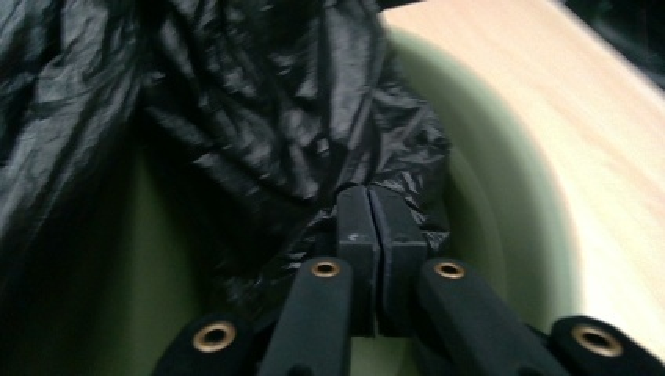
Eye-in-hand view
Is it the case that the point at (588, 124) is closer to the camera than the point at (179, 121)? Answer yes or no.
no
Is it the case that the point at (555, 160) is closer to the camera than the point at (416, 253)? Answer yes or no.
no
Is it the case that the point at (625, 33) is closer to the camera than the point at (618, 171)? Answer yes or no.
no
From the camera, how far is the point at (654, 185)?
Estimated at 12.4in.
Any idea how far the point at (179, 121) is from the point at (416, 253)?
About 5.3in.
